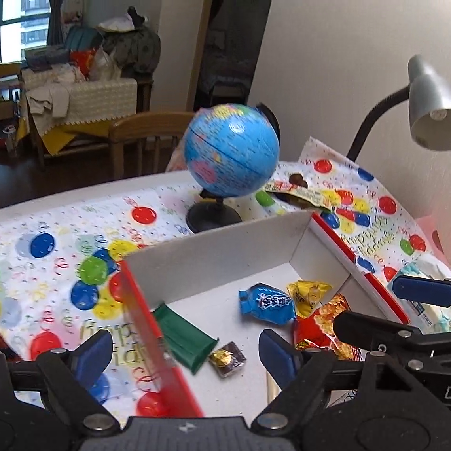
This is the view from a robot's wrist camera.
Q: If the green packet at x=185, y=336 were nudged slightly to the left from the camera's view, would the green packet at x=185, y=336 and the yellow wrapper at x=308, y=293 end up closer together or further apart?
A: Further apart
Q: Which direction, right or left as seen in the image, should the small foil candy at x=228, y=359 be nudged to get it farther from the yellow wrapper at x=308, y=293?
A: Left
